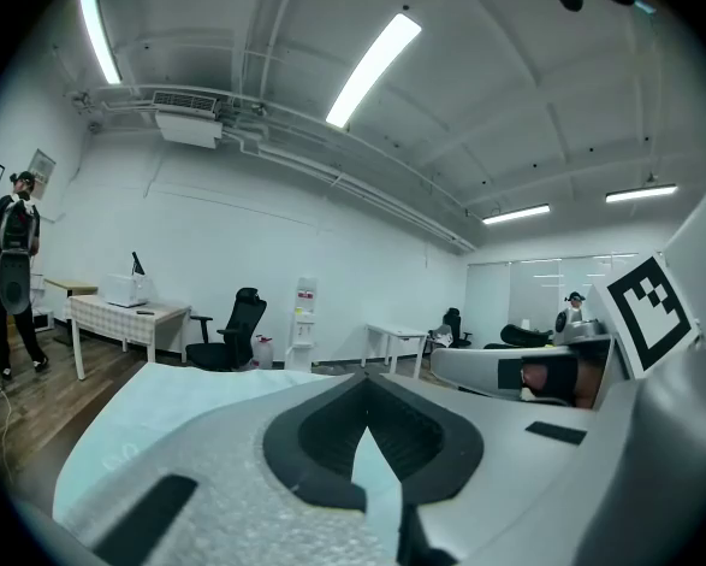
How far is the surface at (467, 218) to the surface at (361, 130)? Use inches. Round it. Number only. 127
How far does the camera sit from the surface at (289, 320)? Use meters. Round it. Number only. 2.46
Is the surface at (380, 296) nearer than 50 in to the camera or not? No.
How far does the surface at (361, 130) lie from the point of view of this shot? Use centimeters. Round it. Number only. 237
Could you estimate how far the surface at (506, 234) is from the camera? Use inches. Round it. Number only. 133
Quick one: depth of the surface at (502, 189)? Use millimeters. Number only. 2656
